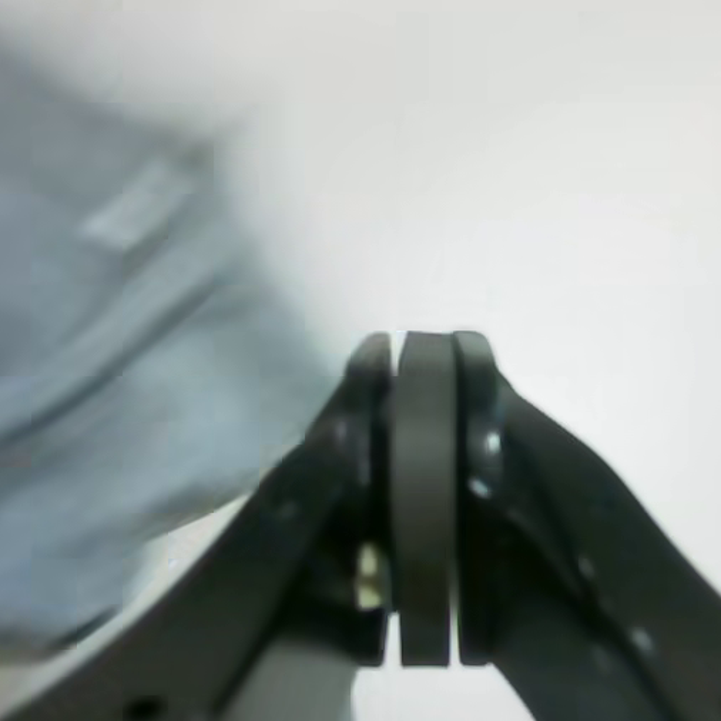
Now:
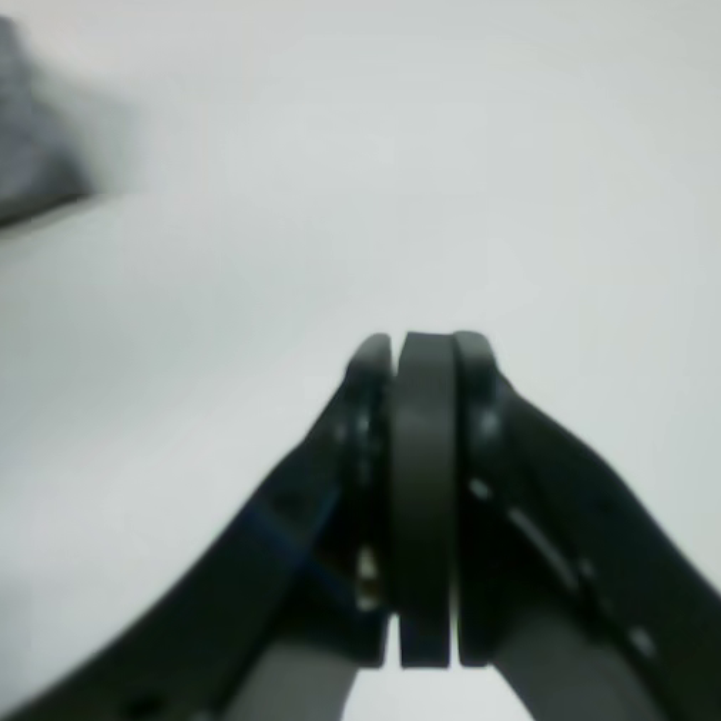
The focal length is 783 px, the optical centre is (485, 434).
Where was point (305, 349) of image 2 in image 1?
[304, 205]
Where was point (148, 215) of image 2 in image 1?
out of view
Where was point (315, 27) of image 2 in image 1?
out of view
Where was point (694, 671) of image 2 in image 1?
on the gripper
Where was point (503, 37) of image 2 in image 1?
out of view
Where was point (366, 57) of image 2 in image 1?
out of view
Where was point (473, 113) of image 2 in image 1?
out of view
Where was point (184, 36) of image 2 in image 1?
out of view
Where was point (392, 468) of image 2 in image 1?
on the gripper
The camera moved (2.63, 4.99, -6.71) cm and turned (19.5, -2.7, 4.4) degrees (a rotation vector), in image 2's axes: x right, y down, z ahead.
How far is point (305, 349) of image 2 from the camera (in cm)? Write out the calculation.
Same point in image 1: (304, 205)
Lens distortion: small
Corrected for the turn = (304, 205) rotated by (-19.5, 2.7, -4.4) degrees = (342, 491)
Parallax in y = 491 - 349 = 142 px
Pixels from centre = 491 - 434 = 57 px
Depth = (focal length * move down - pixels from centre * move ahead) / parallax = (783 * 4.99 - 57 * (-6.71)) / 142 = (3907.17 - (-382.47)) / 142 = 4289.64 / 142 = 30.2 cm
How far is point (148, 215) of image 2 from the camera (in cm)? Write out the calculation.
Same point in image 1: out of view, so can't triangulate
Depth by eye: about 32.5 cm
